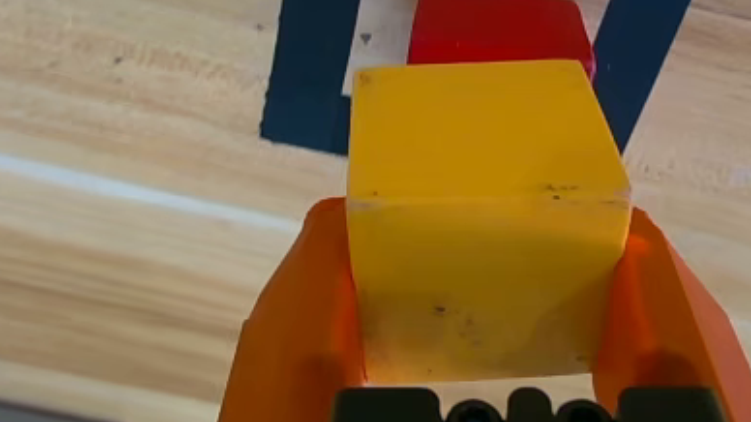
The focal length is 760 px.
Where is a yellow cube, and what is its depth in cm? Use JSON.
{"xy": [482, 213], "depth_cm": 11.2}
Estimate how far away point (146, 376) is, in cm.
27.5
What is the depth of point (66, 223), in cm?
23.9
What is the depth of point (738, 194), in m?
0.223
